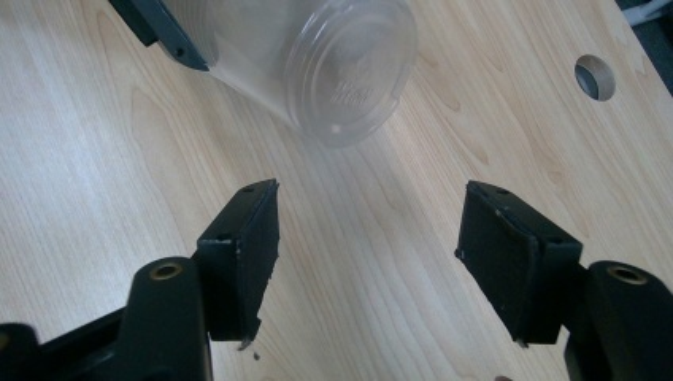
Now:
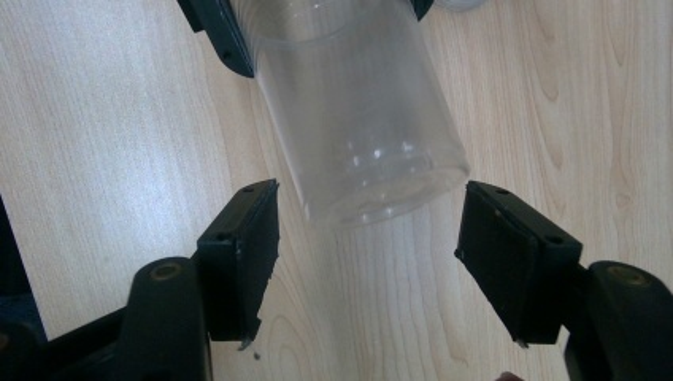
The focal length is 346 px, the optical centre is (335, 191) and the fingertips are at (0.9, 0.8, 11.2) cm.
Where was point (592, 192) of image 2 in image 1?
[526, 176]
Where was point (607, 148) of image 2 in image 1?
[521, 136]
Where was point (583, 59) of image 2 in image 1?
[469, 73]
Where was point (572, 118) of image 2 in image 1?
[480, 120]
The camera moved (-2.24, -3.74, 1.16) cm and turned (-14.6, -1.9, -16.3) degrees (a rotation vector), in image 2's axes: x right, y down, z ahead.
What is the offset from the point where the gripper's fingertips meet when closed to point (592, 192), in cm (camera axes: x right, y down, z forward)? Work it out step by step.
Same point in image 1: (526, 176)
Lens distortion: small
With the camera's turn undone = (526, 176) rotated by (14.6, 1.9, 16.3) degrees = (555, 145)
Parallax in y = 145 − 192 = -47 px
Pixels from centre = 145 − 191 = -46 px
Depth = (focal length × move down − pixels from centre × move ahead) ÷ parallax = (346 × (-3.74) − (-46) × 1.16) ÷ (-47) = (-1294.04 − (-53.36)) ÷ (-47) = -1240.68 ÷ (-47) = 26.4 cm
Right of the camera ≈ 19.9 cm
Down from the camera ≈ 0.1 cm
From the fingertips = (right, down, depth) − fingertips = (19.9, 0.1, 26.4) − (0.9, 0.8, 11.2) = (19.0, -0.7, 15.2) cm
Would the fingertips close on that exact spot? no
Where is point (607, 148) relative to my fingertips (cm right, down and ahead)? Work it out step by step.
Same point in image 1: (521, 136)
Lens distortion: small
With the camera's turn undone = (521, 136) rotated by (14.6, 1.9, 16.3) degrees = (569, 102)
Parallax in y = 102 − 148 = -46 px
Pixels from centre = 102 − 191 = -89 px
Depth = (focal length × move down − pixels from centre × move ahead) ÷ parallax = (346 × (-3.74) − (-89) × 1.16) ÷ (-46) = (-1294.04 − (-103.24)) ÷ (-46) = -1190.8 ÷ (-46) = 25.9 cm
Right of the camera ≈ 20.6 cm
Down from the camera ≈ -3.3 cm
From the fingertips = (right, down, depth) − fingertips = (20.6, -3.3, 25.9) − (0.9, 0.8, 11.2) = (19.7, -4.1, 14.7) cm
Would the fingertips close on that exact spot? no
